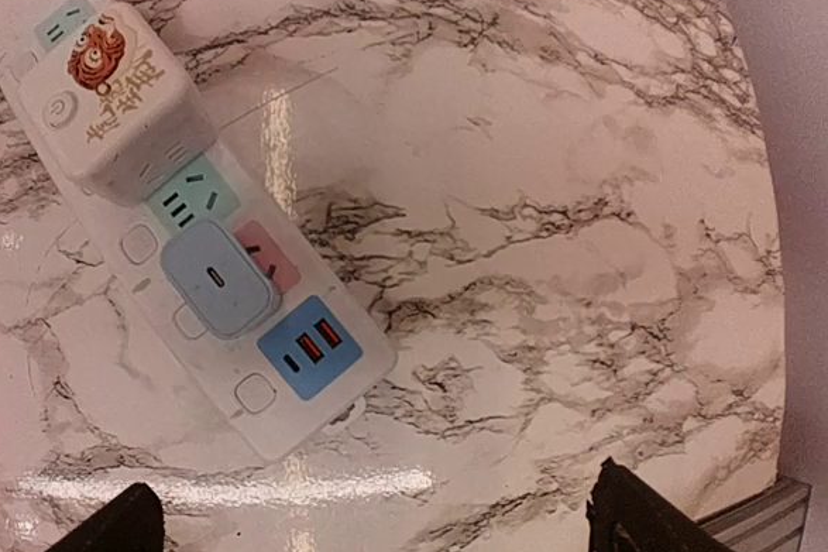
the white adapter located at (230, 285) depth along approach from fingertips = 8.3 cm.
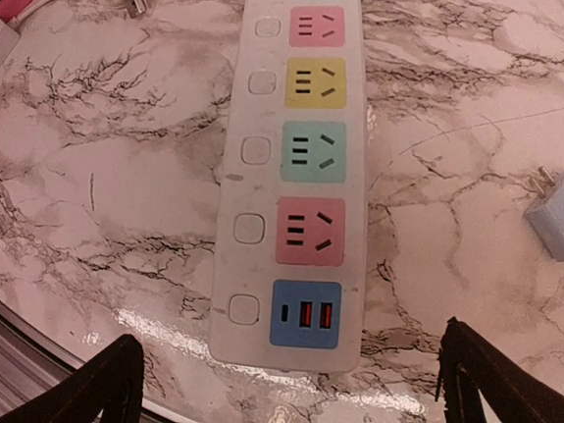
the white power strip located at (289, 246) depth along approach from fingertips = 7.5 cm.
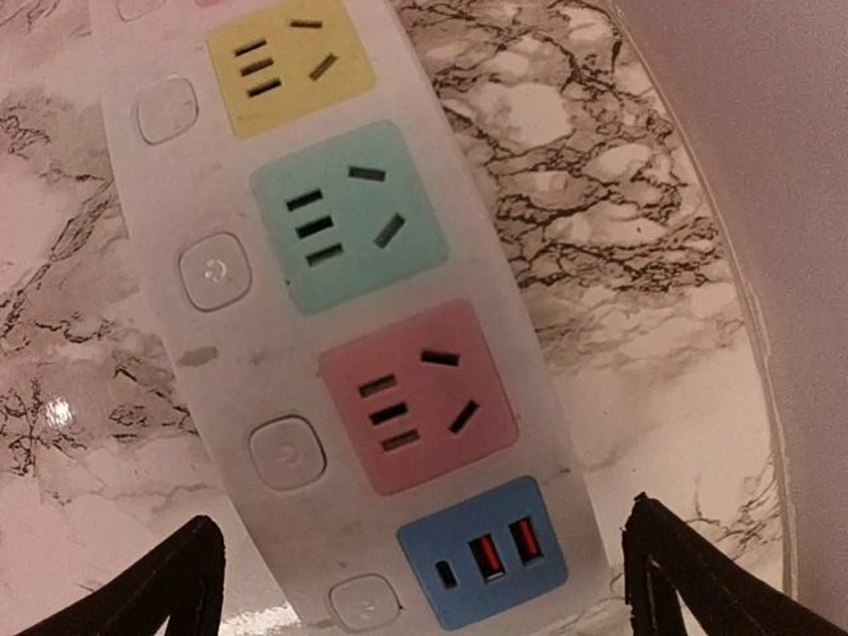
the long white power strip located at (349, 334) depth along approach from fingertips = 2.0 cm.
